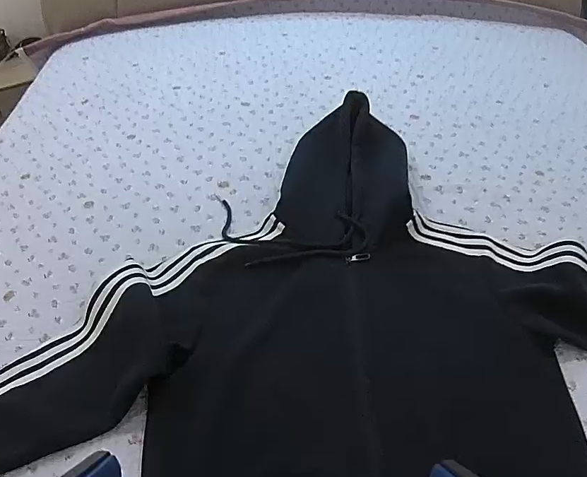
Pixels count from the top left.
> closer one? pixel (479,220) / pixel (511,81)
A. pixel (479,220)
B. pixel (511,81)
A.
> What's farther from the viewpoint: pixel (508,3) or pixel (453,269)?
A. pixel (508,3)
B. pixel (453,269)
A.
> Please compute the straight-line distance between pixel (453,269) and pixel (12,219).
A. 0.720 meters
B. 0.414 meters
A.
